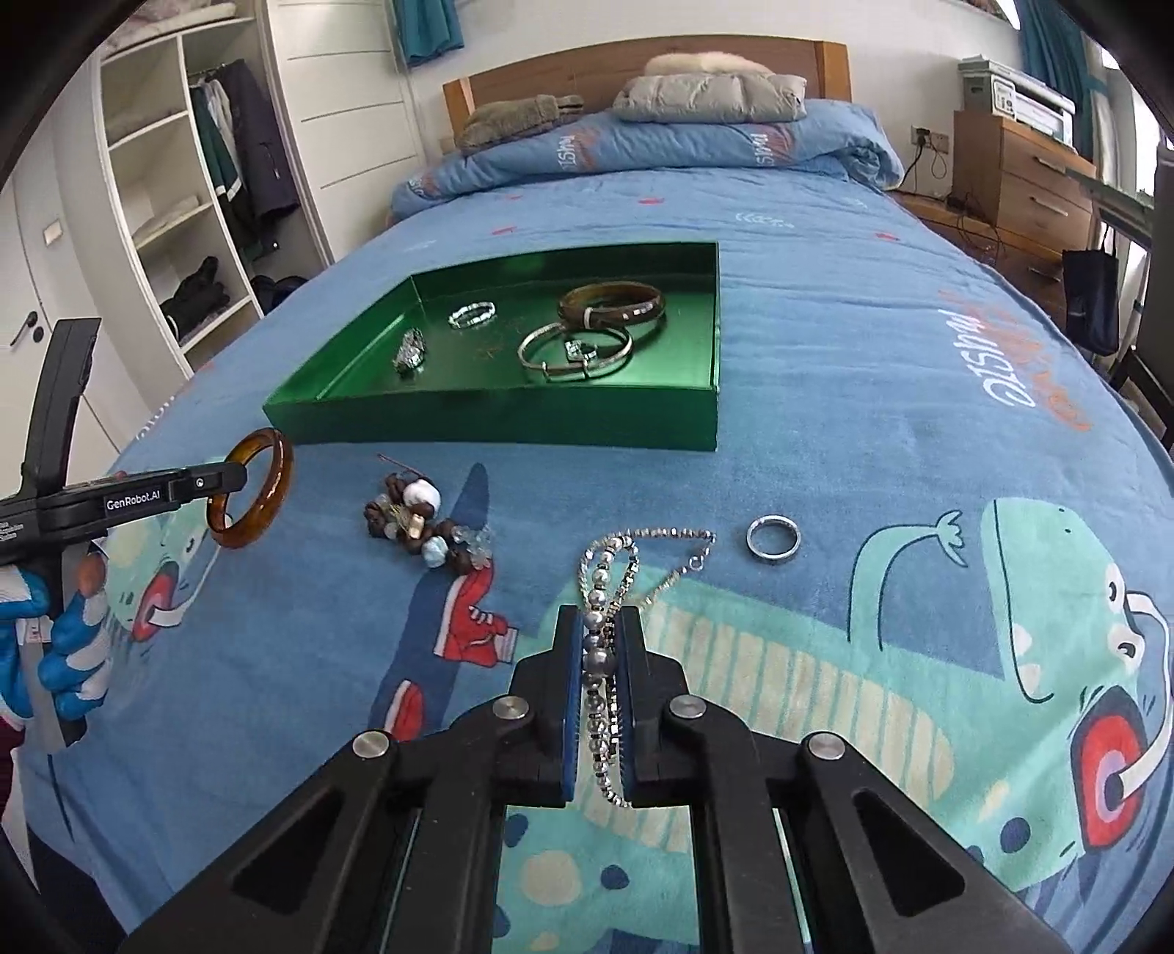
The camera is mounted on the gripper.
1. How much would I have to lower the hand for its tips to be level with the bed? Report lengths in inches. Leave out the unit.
0.9
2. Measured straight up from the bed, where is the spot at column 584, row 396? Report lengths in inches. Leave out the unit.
1.1
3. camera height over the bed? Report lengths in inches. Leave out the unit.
5.7
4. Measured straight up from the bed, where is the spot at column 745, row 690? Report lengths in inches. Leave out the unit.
0.0
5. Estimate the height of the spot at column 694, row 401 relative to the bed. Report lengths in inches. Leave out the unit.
1.0
